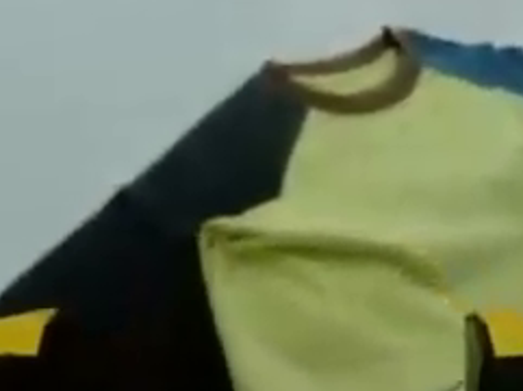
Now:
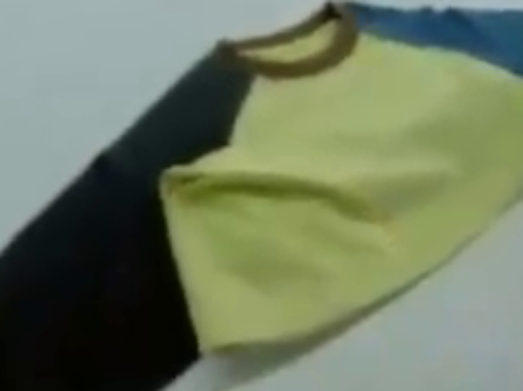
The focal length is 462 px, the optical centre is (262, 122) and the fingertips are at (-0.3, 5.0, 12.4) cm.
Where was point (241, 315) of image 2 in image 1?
out of view
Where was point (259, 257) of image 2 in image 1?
[316, 336]
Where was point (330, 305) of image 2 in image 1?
out of view
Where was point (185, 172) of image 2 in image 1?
[231, 226]
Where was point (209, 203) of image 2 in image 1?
[258, 265]
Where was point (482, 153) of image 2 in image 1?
out of view
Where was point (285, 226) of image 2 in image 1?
[346, 298]
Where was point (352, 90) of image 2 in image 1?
[415, 133]
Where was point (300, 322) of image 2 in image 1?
out of view
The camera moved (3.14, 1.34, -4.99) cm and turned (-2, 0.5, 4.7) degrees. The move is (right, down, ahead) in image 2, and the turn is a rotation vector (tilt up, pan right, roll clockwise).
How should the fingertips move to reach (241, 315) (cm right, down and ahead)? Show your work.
Match in image 1: out of view, so can't triangulate
Estimated depth ≈ 20.5 cm
Right of the camera ≈ -1.0 cm
Down from the camera ≈ 9.2 cm
Offset = (right, down, depth) − fingertips = (-1.0, 9.2, 20.5) − (-0.3, 5.0, 12.4) = (-0.7, 4.2, 8.1) cm
Would the fingertips close on that exact spot? no
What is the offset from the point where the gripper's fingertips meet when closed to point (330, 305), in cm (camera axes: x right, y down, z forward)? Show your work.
Match in image 1: out of view, so can't triangulate
Estimated depth ≈ 22.2 cm
Right of the camera ≈ 3.5 cm
Down from the camera ≈ 9.4 cm
Offset = (right, down, depth) − fingertips = (3.5, 9.4, 22.2) − (-0.3, 5.0, 12.4) = (3.8, 4.4, 9.8) cm
Would the fingertips close on that exact spot? no
